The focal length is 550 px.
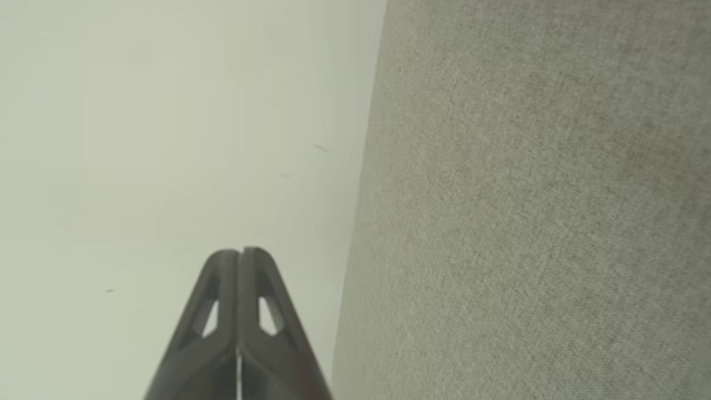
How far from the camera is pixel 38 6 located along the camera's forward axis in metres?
0.429

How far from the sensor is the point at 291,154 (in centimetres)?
53.6

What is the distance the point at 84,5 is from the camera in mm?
441

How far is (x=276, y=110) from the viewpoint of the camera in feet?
1.700

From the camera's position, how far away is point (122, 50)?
0.460m

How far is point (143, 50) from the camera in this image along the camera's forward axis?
18.35 inches

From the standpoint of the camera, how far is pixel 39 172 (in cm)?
46.5

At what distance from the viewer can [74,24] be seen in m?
0.442
